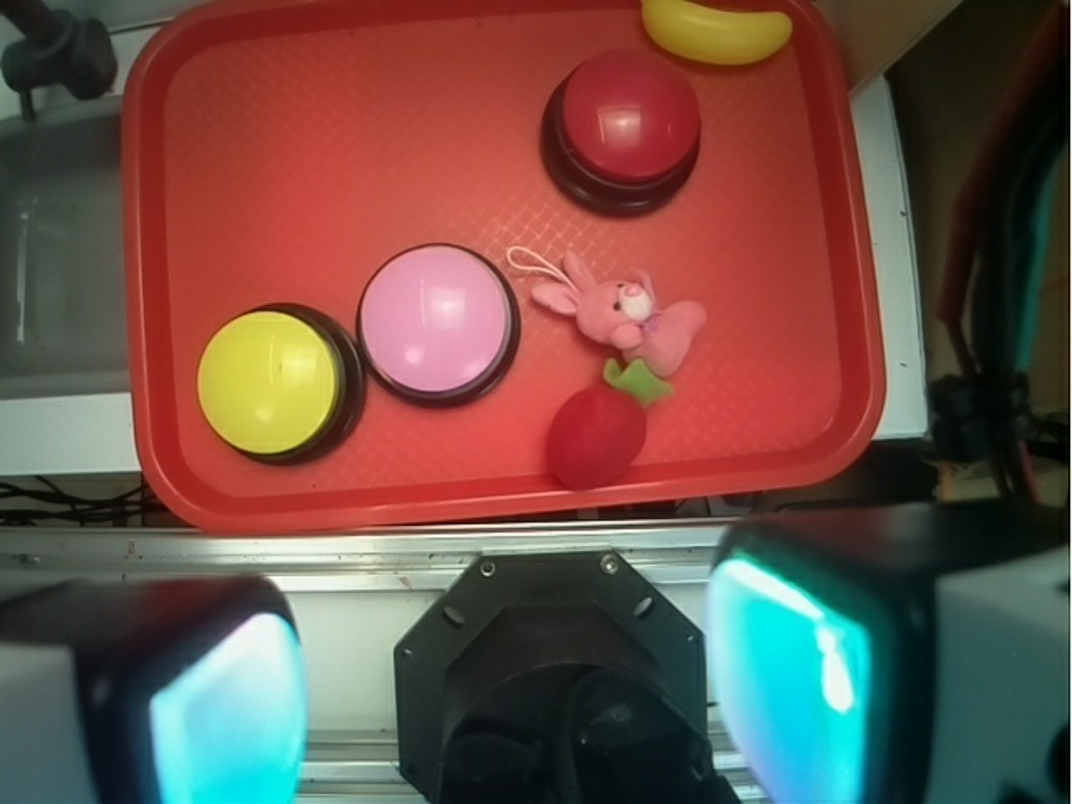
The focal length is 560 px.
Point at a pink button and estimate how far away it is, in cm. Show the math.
Position in the image: (438, 324)
Endpoints: (437, 245), (437, 406)
Span in the image = 406 − 245 = 161 px
Physical span ≈ 8.1 cm
Depth = focal length × physical span / span in the image = 560 × 8.1 / 161 = 28.2 cm
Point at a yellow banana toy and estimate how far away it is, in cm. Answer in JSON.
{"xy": [719, 27], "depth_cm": 29.0}
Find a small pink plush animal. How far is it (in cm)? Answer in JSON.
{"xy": [620, 312], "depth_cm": 27.2}
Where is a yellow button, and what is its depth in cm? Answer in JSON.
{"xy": [270, 382], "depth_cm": 26.7}
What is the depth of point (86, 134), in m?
0.307
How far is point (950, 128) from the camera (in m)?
0.283
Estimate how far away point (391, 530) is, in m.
0.292
